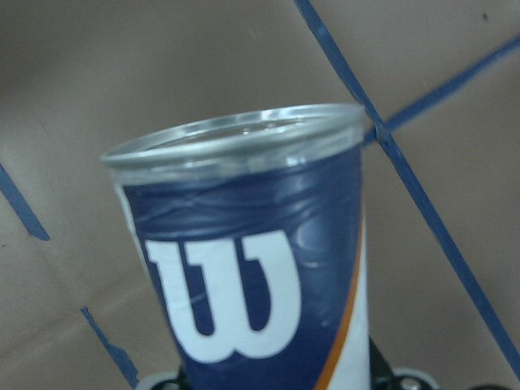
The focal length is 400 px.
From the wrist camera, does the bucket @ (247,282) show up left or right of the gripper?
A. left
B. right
A
